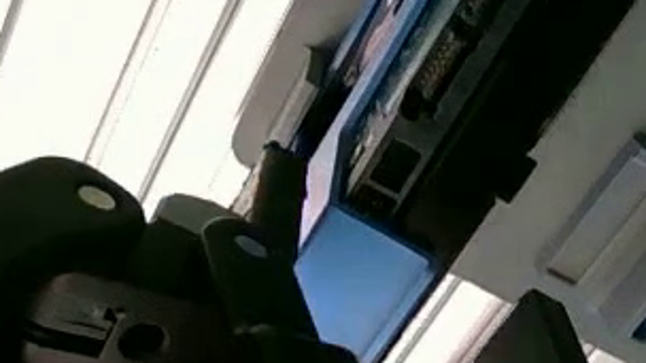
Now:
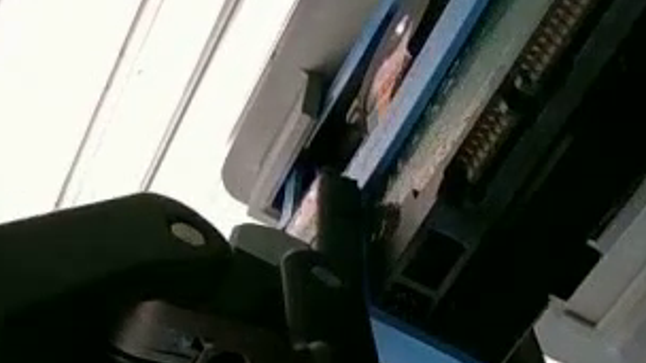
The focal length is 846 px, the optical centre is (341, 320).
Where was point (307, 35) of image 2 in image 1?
[309, 16]
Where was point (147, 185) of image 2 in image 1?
[163, 155]
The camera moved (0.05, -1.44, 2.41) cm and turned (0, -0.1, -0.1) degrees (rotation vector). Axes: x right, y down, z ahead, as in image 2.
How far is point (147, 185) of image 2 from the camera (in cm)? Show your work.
In image 1: (163, 155)
Lens distortion: small
With the camera's turn undone = (163, 155) rotated by (0, 0.1, 0.1) degrees = (165, 155)
Parallax in y = 155 - 185 = -30 px
Pixels from centre = 155 - 320 = -165 px
Depth = (focal length * move down - pixels from centre * move ahead) / parallax = (846 * (-1.44) - (-165) * 2.41) / (-30) = (-1218.24 - (-397.65)) / (-30) = -820.59 / (-30) = 27.4 cm
